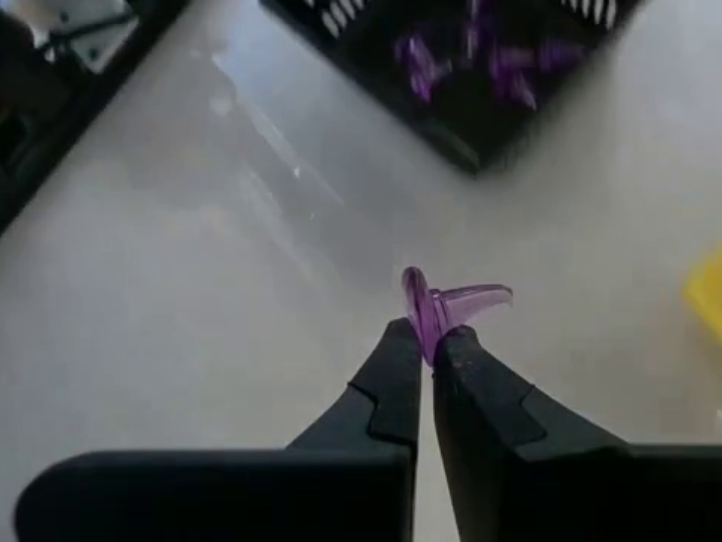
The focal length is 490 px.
Out of the spot at (x=309, y=86) and the spot at (x=471, y=444), closest to the camera is the spot at (x=471, y=444).
In camera coordinates, the spot at (x=674, y=191) has a depth of 8.0 inches.
From the viewpoint of this photo, the spot at (x=242, y=158) is 12.0 inches away.
The camera is separated from the spot at (x=375, y=389) by 2.9 inches.
The spot at (x=211, y=285) appears at a camera distance of 11.6 inches.
The estimated depth of the spot at (x=387, y=408) from the camera is 2.7 inches.
Going straight from the spot at (x=211, y=285) to the spot at (x=674, y=191) covers 9.7 inches.
